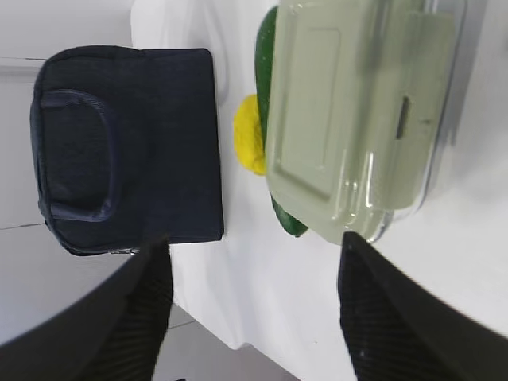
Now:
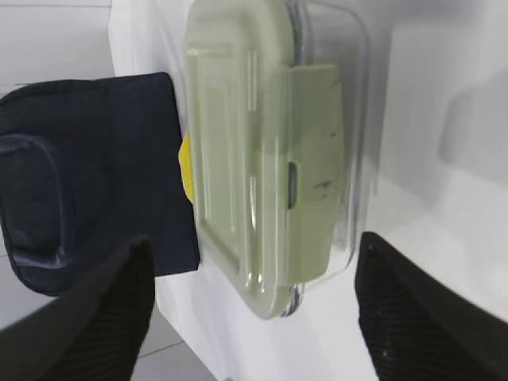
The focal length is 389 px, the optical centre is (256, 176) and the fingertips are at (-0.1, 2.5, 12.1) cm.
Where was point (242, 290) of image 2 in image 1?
[328, 221]
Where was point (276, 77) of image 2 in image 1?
[406, 18]
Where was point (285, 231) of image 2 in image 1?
[390, 159]
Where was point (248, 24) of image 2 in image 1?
out of view
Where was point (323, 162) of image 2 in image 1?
[429, 101]
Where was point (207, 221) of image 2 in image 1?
[283, 166]
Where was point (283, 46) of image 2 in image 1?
out of view
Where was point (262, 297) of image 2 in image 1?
[354, 220]
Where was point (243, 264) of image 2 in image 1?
[335, 195]
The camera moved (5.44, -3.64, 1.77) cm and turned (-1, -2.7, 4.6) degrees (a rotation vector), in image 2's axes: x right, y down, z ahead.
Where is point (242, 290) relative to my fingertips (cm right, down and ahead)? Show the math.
In image 1: (328, 221)
Lens distortion: small
Corrected for the turn = (328, 221) rotated by (1, 2.7, -4.6) degrees = (350, 208)
Parallax in x = 350 - 242 = 108 px
Pixels from centre = 350 - 256 = 94 px
Depth = (focal length * move right - pixels from centre * move ahead) / parallax = (389 * 5.44 - 94 * 1.77) / 108 = (2116.16 - 166.38) / 108 = 1949.78 / 108 = 18.1 cm
Right of the camera = (x - centre x) * depth / focal length = (242 - 256) * 18.1 / 389 = -0.7 cm
Down from the camera = (y - centre y) * depth / focal length = (290 - 176) * 18.1 / 389 = 5.3 cm
Offset = (right, down, depth) - fingertips = (-0.7, 5.3, 18.1) - (-0.1, 2.5, 12.1) = (-0.6, 2.8, 6.0) cm
Between the fingers? no
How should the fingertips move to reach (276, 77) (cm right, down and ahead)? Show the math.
In image 1: (406, 18)
Lens distortion: small
Corrected for the turn = (406, 18) rotated by (1, 2.7, -4.6) degrees = (415, -6)
Parallax in x = 415 - 276 = 139 px
Pixels from centre = 415 - 256 = 159 px
Depth = (focal length * move right - pixels from centre * move ahead) / parallax = (389 * 5.44 - 159 * 1.77) / 139 = (2116.16 - 281.43) / 139 = 1834.73 / 139 = 13.2 cm
Right of the camera = (x - centre x) * depth / focal length = (276 - 256) * 13.2 / 389 = 0.7 cm
Down from the camera = (y - centre y) * depth / focal length = (77 - 176) * 13.2 / 389 = -3.4 cm
Offset = (right, down, depth) - fingertips = (0.7, -3.4, 13.2) - (-0.1, 2.5, 12.1) = (0.8, -5.9, 1.1) cm
Between the fingers? no
